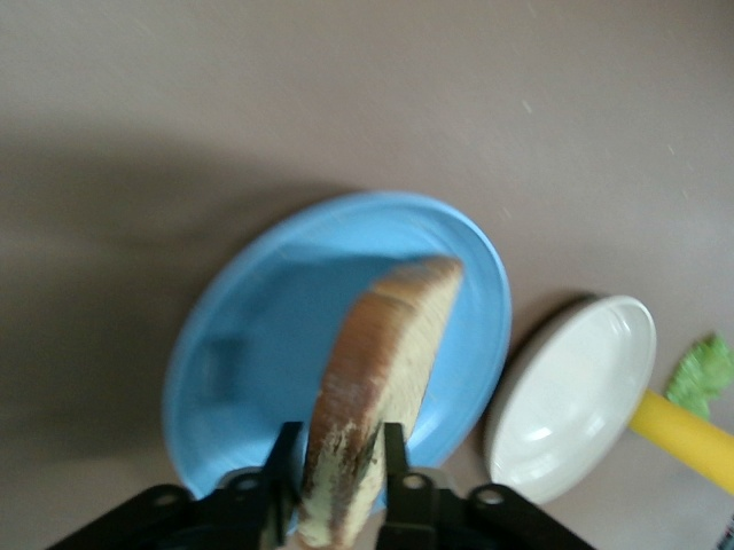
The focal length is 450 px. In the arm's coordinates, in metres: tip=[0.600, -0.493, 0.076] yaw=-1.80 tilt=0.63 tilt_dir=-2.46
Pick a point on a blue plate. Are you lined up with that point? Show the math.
Blue plate: pixel (258, 335)
Going straight down, the gripper lands at: (342, 447)
Offset right in the picture ≈ -0.007 m
Offset up in the picture ≈ 0.010 m
Picture right, in the arm's axes = (cos(yaw), sin(yaw)) = (cos(-1.80), sin(-1.80)) = (-0.227, -0.974)
Picture up, in the arm's axes = (-sin(yaw), cos(yaw)) = (0.974, -0.227)
Move = offset right × picture right + offset up × picture up = -0.007 × (-0.227, -0.974) + 0.010 × (0.974, -0.227) = (0.011, 0.005) m
New position = tip + move = (0.600, -0.493) + (0.011, 0.005) = (0.611, -0.488) m
Length of the move = √(0.011² + 0.005²) = 0.012 m
Lined up (within 0.02 m)? 0.012 < 0.02, so yes
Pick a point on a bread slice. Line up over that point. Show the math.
Bread slice: pixel (383, 354)
Going straight down, the gripper lands at: (342, 447)
Offset right in the picture ≈ 0.013 m
Offset up in the picture ≈ 0.043 m
Picture right, in the arm's axes = (cos(yaw), sin(yaw)) = (cos(-1.80), sin(-1.80)) = (-0.227, -0.974)
Picture up, in the arm's axes = (-sin(yaw), cos(yaw)) = (0.974, -0.227)
Move = offset right × picture right + offset up × picture up = 0.013 × (-0.227, -0.974) + 0.043 × (0.974, -0.227) = (0.039, -0.022) m
New position = tip + move = (0.600, -0.493) + (0.039, -0.022) = (0.639, -0.515) m
Length of the move = √(0.039² + (-0.022)²) = 0.045 m
Lined up before moving (within 0.02 m)? 0.045 ≥ 0.02, so no
